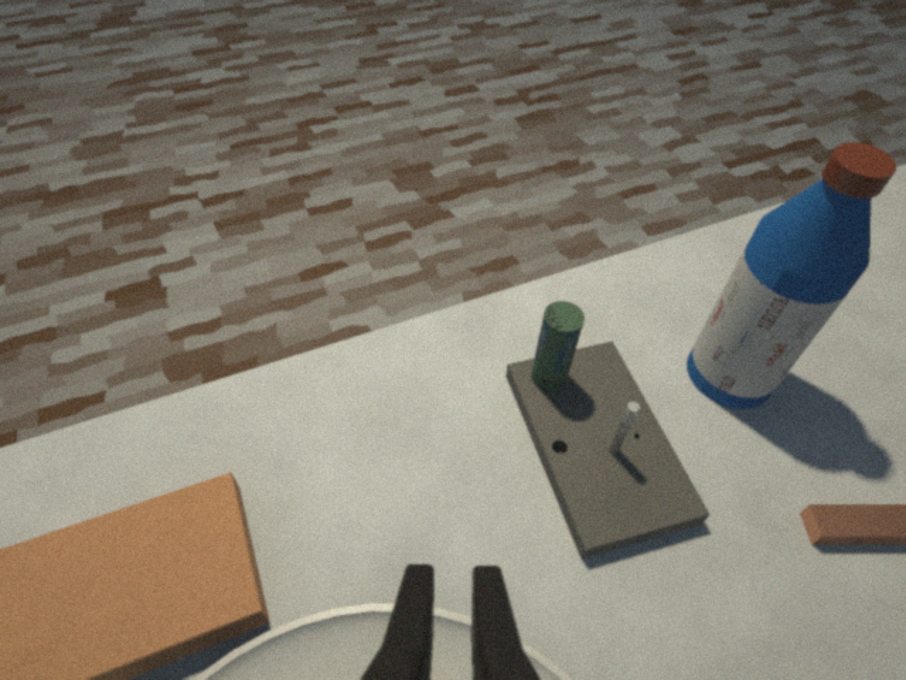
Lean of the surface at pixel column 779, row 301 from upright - 0 degrees
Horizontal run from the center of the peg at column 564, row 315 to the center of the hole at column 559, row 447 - 6 cm
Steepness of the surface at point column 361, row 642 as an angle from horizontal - 25 degrees
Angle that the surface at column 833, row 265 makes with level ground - 64 degrees
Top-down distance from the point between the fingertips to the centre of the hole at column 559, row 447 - 18 cm
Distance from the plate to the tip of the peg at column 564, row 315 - 7 cm
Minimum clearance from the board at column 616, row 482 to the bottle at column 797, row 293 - 5 cm
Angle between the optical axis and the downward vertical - 38 degrees
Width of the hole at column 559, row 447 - 1 cm
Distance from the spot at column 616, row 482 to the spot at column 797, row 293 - 15 cm
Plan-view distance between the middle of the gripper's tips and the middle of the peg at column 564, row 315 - 23 cm
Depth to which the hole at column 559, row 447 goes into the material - 1 cm
